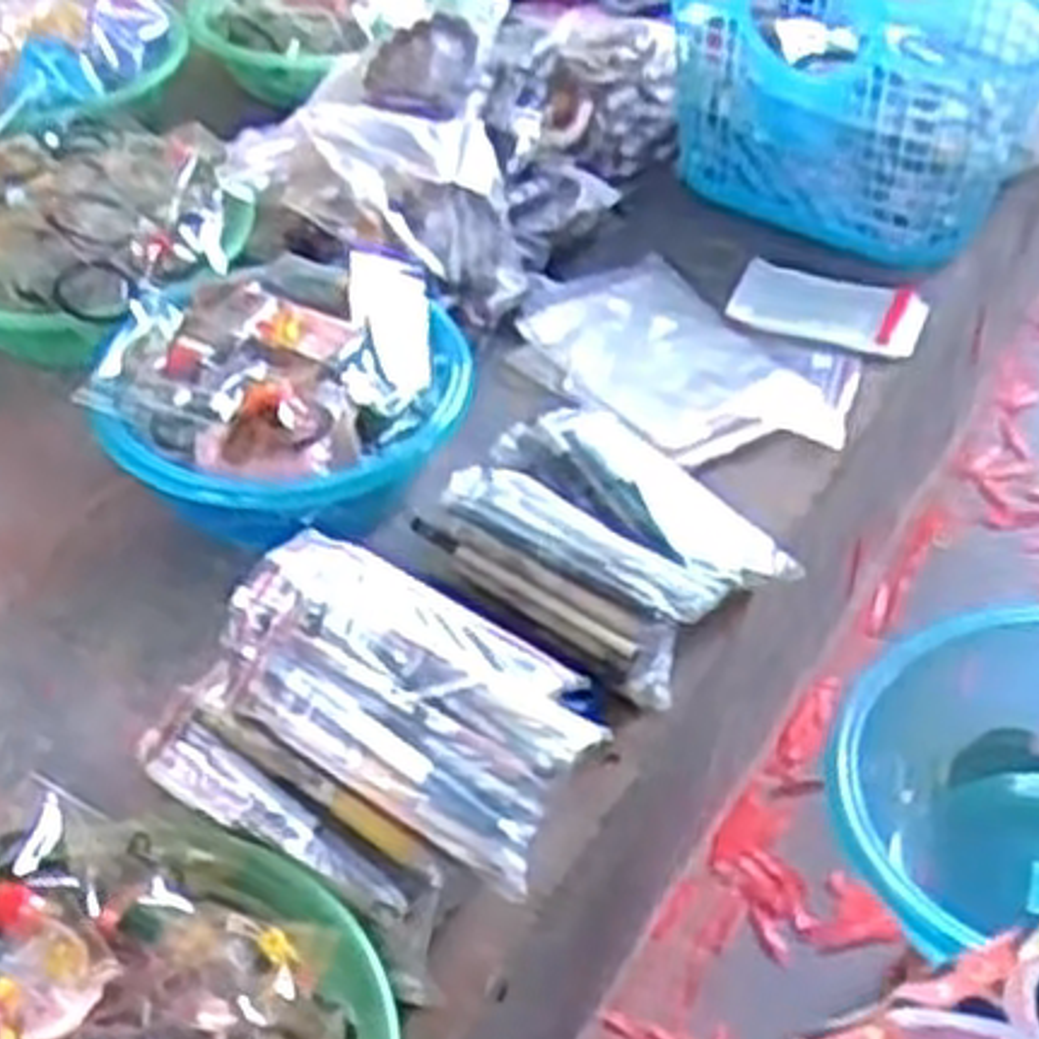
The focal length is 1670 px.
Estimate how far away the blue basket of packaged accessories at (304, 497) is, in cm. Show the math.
Edges: (196, 529), (434, 303)
True span ~ 20.2 cm
Span in pixels = sqrt((434 - 196)**2 + (529 - 303)**2) = 328 px
Depth = focal length * true span / span in pixels = 1670 * 20.2 / 328 = 102.8 cm
